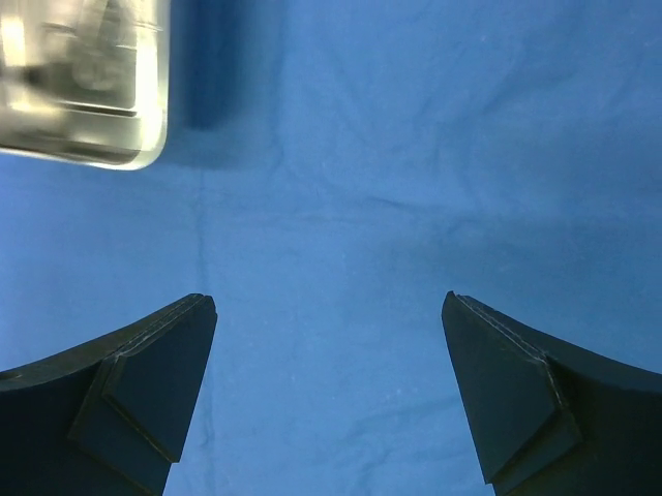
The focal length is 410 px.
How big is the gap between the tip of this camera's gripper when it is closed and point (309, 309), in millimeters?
181

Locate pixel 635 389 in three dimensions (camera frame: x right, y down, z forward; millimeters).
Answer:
(46, 21, 61)

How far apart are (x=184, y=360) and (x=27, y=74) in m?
0.29

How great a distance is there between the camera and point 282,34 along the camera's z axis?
28.8 cm

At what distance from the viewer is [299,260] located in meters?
0.32

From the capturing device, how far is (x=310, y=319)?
1.078 ft

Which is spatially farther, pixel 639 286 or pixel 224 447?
pixel 224 447

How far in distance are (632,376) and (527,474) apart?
0.112 feet

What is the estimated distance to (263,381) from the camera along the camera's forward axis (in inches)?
14.11

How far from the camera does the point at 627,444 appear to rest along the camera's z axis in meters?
0.06

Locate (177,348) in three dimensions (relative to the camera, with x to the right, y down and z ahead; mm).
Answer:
(-43, 29, 116)

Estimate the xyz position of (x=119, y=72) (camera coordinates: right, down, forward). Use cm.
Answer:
(-15.2, -12.6, 29.3)

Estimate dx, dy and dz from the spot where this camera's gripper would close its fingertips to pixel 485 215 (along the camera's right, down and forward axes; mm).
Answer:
(106, -39, 118)

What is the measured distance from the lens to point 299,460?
0.36 metres

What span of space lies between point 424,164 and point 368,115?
0.169ft

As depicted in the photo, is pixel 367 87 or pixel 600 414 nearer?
pixel 600 414

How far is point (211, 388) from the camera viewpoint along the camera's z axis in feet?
1.25

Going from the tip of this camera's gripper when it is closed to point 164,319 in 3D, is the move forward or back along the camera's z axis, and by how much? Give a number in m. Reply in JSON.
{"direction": "back", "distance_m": 0.038}

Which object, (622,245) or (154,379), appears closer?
(154,379)

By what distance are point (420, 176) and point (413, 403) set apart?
0.17m

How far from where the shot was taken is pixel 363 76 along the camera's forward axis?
0.28 meters

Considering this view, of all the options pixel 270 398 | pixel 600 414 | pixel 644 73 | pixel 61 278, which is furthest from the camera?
pixel 61 278

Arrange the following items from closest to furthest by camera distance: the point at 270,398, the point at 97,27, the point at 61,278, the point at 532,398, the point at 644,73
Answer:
the point at 532,398
the point at 644,73
the point at 97,27
the point at 270,398
the point at 61,278

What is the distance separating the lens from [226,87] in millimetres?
311

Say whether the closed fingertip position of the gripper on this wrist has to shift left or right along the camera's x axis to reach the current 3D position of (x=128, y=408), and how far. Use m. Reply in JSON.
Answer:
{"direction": "left", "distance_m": 0.041}

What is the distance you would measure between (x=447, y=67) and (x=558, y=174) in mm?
96

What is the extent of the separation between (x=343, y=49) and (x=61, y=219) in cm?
32.1
